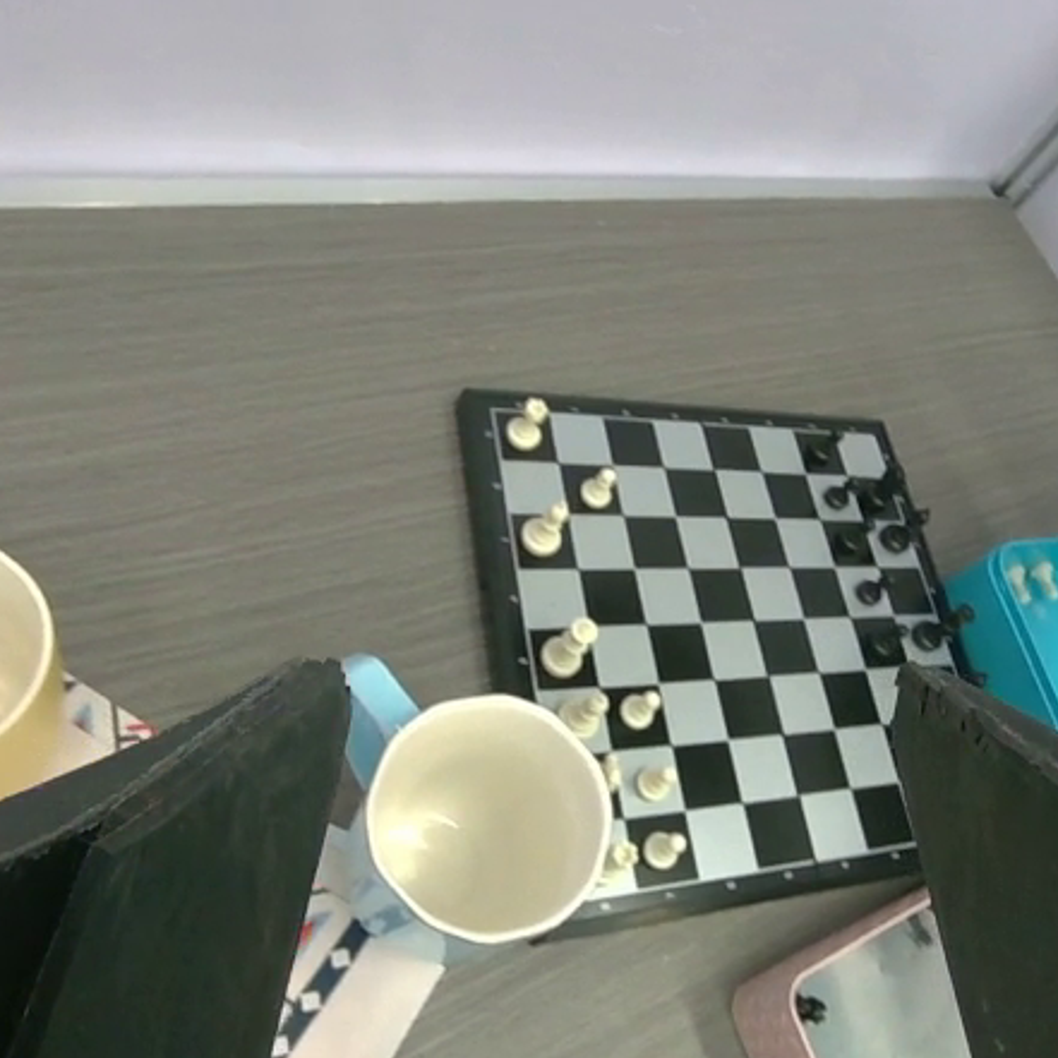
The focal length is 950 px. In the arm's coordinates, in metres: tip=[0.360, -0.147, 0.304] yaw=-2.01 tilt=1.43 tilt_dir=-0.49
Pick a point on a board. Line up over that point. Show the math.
Board: at (716, 579)
Going straight down, the gripper lands at: (407, 911)
Gap right in the picture ~ 0.155 m
Gap up in the picture ~ 0.197 m
Picture right, in the arm's axes = (cos(yaw), sin(yaw)) = (cos(-2.01), sin(-2.01)) = (-0.425, -0.905)
Picture up, in the arm's axes = (-sin(yaw), cos(yaw)) = (0.905, -0.425)
Move = gap right * picture right + gap up * picture up = 0.155 * (-0.425, -0.905) + 0.197 * (0.905, -0.425) = (0.112, -0.224) m
Target = tip + move = (0.360, -0.147) + (0.112, -0.224) = (0.472, -0.371) m
Length of the move = sqrt(0.112**2 + (-0.224)**2) = 0.250 m
Lined up to begin with (within 0.02 m)? 0.250 >= 0.02, so no
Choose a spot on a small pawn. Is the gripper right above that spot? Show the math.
Small pawn: at (663, 848)
Going straight down, the gripper lands at: (407, 911)
Gap right in the picture ~ 0.122 m
Gap up in the picture ~ 0.049 m
Picture right, in the arm's axes = (cos(yaw), sin(yaw)) = (cos(-2.01), sin(-2.01)) = (-0.425, -0.905)
Picture up, in the arm's axes = (-sin(yaw), cos(yaw)) = (0.905, -0.425)
Move = gap right * picture right + gap up * picture up = 0.122 * (-0.425, -0.905) + 0.049 * (0.905, -0.425) = (-0.008, -0.131) m
Target = tip + move = (0.360, -0.147) + (-0.008, -0.131) = (0.352, -0.278) m
Length of the move = sqrt((-0.008)**2 + (-0.131)**2) = 0.131 m
Lined up (within 0.02 m)? 0.131 >= 0.02, so no
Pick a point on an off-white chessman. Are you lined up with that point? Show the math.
Off-white chessman: at (524, 430)
Going straight down, the gripper lands at: (407, 911)
Gap right in the picture ~ 0.041 m
Gap up in the picture ~ 0.257 m
Picture right, in the arm's axes = (cos(yaw), sin(yaw)) = (cos(-2.01), sin(-2.01)) = (-0.425, -0.905)
Picture up, in the arm's axes = (-sin(yaw), cos(yaw)) = (0.905, -0.425)
Move = gap right * picture right + gap up * picture up = 0.041 * (-0.425, -0.905) + 0.257 * (0.905, -0.425) = (0.215, -0.146) m
Target = tip + move = (0.360, -0.147) + (0.215, -0.146) = (0.575, -0.293) m
Length of the move = sqrt(0.215**2 + (-0.146)**2) = 0.260 m
Lined up (within 0.02 m)? 0.260 >= 0.02, so no
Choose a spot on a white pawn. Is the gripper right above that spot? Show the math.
White pawn: at (567, 651)
Going straight down, the gripper lands at: (407, 911)
Gap right in the picture ~ 0.070 m
Gap up in the picture ~ 0.133 m
Picture right, in the arm's axes = (cos(yaw), sin(yaw)) = (cos(-2.01), sin(-2.01)) = (-0.425, -0.905)
Picture up, in the arm's axes = (-sin(yaw), cos(yaw)) = (0.905, -0.425)
Move = gap right * picture right + gap up * picture up = 0.070 * (-0.425, -0.905) + 0.133 * (0.905, -0.425) = (0.091, -0.120) m
Target = tip + move = (0.360, -0.147) + (0.091, -0.120) = (0.451, -0.267) m
Length of the move = sqrt(0.091**2 + (-0.120)**2) = 0.151 m
Lined up (within 0.02 m)? 0.151 >= 0.02, so no
